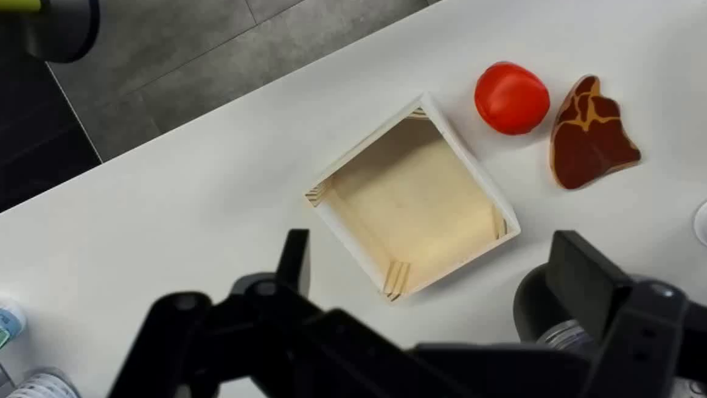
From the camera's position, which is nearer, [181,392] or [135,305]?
[181,392]

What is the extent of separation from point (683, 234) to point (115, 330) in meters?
0.635

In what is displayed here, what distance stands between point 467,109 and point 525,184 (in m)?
0.085

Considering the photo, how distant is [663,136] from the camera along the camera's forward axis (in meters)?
0.366

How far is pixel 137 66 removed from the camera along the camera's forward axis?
4.046 ft

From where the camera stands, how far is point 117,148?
4.366 feet

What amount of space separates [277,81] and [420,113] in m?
0.150

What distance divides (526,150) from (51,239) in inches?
21.91

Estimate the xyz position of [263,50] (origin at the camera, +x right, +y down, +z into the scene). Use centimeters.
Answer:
(-23.5, -38.6, 115.4)

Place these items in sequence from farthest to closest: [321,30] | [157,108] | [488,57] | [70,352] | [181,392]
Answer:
[157,108] > [321,30] > [70,352] > [488,57] > [181,392]

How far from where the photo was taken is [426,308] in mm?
467

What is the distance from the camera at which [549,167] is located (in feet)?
1.292

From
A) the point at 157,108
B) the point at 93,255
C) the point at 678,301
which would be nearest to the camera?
the point at 678,301

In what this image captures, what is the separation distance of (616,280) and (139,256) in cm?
51.8

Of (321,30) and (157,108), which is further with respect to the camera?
(157,108)

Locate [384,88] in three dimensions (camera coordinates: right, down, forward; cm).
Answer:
(2.8, -9.9, 40.1)

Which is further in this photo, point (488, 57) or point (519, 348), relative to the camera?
point (488, 57)

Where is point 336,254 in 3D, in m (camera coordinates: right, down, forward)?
(-0.018, 0.058, 0.466)

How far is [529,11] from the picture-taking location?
357mm

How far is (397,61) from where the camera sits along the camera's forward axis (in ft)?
1.281

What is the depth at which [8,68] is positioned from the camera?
1.257 meters

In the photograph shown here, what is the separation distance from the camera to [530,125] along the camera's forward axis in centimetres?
34.8

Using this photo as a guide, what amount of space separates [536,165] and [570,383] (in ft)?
1.108
